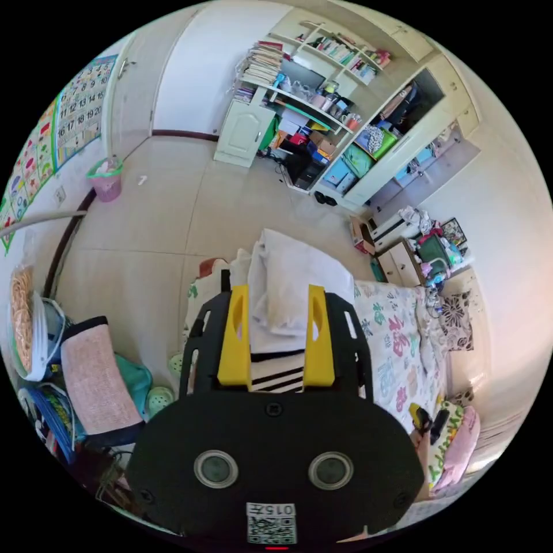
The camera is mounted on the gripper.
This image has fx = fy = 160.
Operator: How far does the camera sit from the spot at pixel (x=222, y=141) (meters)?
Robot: It's roughly 0.912 meters from the lens.
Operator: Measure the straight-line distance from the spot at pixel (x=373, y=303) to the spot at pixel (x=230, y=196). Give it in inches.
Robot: The distance is about 42.9 inches.
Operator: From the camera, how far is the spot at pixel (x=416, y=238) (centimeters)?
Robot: I'd say 137.0 centimeters.
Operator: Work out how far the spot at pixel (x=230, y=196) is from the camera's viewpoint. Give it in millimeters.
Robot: It's about 1019 millimeters away.
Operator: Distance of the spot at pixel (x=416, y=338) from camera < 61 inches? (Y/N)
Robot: Y
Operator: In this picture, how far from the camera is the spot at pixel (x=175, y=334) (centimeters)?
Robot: The camera is 57.0 centimeters from the spot at pixel (x=175, y=334).
